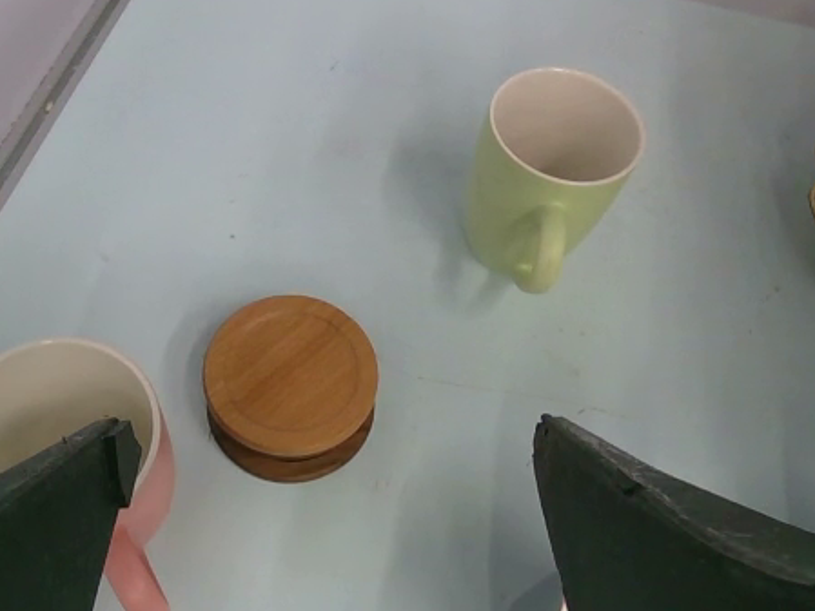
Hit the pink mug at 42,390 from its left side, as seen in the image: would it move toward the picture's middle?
yes
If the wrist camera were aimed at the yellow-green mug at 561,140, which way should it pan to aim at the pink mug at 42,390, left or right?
left
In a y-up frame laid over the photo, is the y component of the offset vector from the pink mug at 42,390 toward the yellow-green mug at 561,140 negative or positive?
positive
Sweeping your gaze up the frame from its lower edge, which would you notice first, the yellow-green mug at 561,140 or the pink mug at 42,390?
the pink mug
